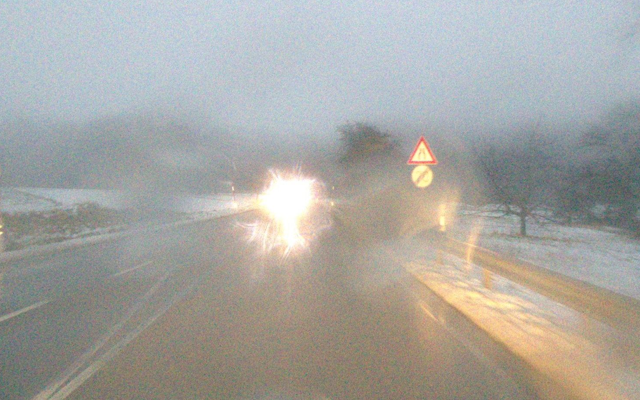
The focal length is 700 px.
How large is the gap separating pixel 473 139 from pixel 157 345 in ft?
42.9

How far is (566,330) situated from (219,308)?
4.21 m

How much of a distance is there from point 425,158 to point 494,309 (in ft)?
34.7

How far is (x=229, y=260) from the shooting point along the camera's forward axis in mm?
15017

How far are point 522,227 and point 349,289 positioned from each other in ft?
121

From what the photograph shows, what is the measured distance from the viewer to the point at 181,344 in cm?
695

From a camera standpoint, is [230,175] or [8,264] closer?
[8,264]

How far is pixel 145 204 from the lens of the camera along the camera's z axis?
4634cm

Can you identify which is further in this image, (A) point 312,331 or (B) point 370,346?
(A) point 312,331

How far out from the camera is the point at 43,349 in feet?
22.3

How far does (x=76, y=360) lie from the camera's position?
6.49 metres

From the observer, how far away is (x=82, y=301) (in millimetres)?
9627

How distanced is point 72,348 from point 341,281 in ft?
18.7

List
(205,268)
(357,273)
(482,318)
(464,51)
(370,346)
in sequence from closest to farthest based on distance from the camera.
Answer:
1. (370,346)
2. (482,318)
3. (357,273)
4. (205,268)
5. (464,51)

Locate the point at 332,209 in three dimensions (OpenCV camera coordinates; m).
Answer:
(1.20, 0.85, 65.67)

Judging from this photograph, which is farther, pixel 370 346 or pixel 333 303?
pixel 333 303

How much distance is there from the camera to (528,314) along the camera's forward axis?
826 centimetres

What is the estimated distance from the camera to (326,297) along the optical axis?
32.5ft

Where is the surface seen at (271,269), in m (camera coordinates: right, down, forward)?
(-0.93, 1.28, 13.44)

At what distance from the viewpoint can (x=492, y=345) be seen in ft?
23.6

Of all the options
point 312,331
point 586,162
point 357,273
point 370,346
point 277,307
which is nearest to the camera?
point 370,346

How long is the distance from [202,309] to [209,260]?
616 cm

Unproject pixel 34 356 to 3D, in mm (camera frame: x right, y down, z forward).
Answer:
(-2665, 1391, 6569)
